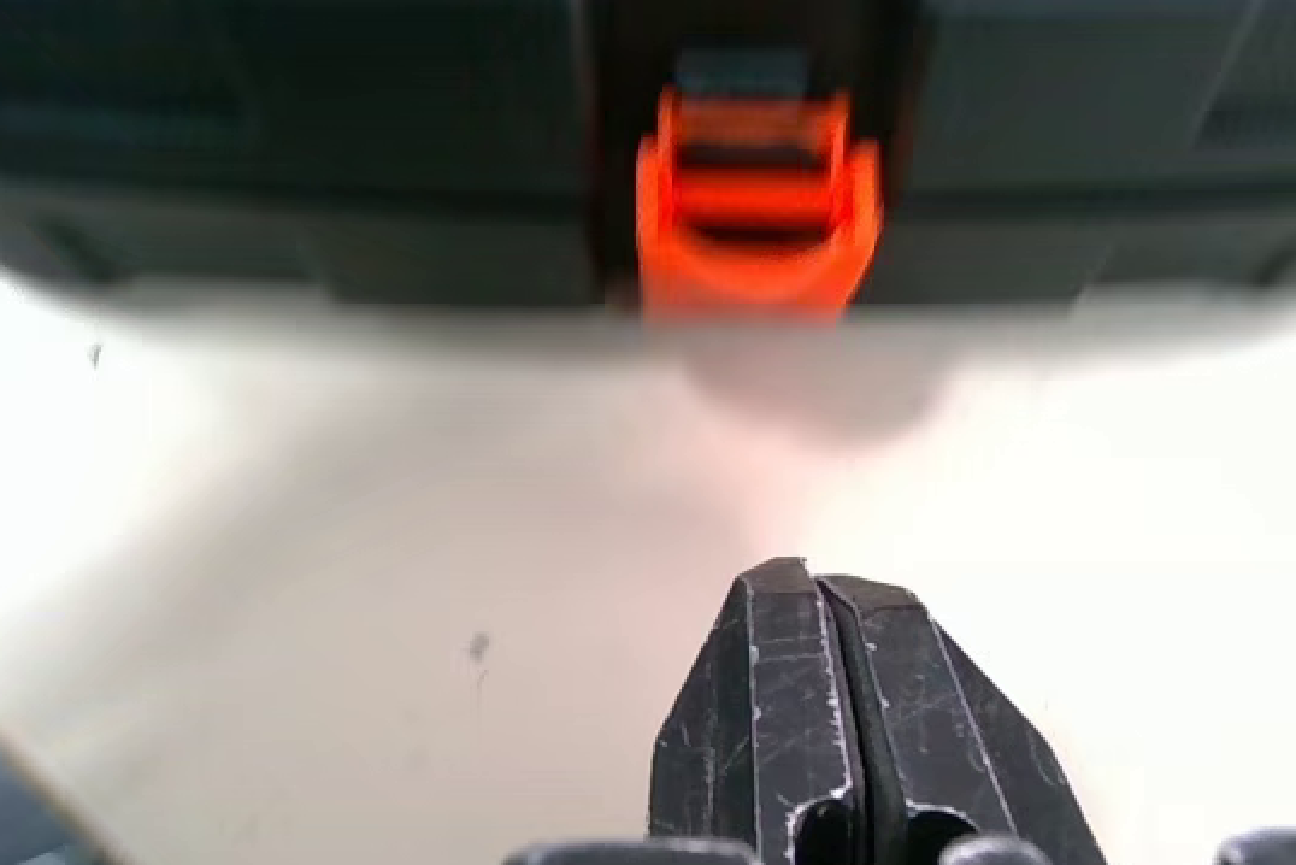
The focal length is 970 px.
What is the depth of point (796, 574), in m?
0.084
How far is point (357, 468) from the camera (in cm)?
13.8
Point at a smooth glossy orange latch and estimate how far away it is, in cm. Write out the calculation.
Position in the image: (750, 234)
Edges: (636, 201), (879, 205)
Span in pixels = sqrt((879 - 636)**2 + (205 - 201)**2) = 243 px
True span ~ 3.1 cm
Depth = focal length * true span / span in pixels = 970 * 3.1 / 243 = 12.4 cm
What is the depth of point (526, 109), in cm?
11.3
